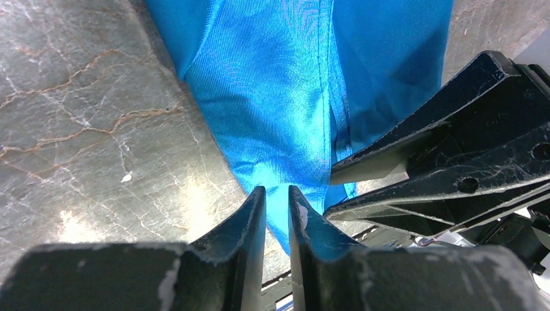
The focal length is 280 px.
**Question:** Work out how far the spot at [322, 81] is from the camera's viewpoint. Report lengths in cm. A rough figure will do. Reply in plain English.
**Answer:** Relative to the camera, the spot at [322, 81] sits at a depth of 15 centimeters.

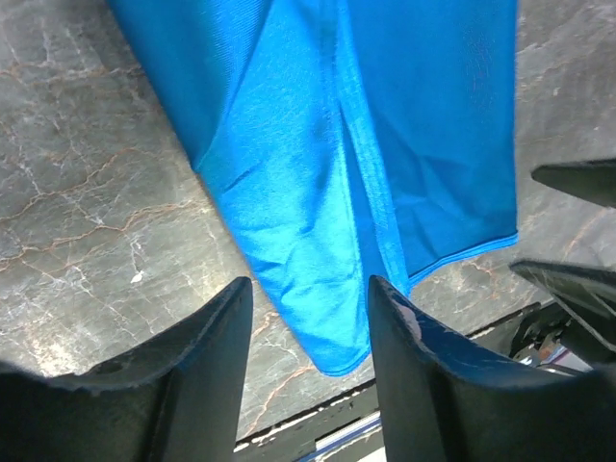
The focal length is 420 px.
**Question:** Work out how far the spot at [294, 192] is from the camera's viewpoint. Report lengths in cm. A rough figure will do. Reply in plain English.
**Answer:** Relative to the camera, the spot at [294, 192] sits at a depth of 18 centimeters.

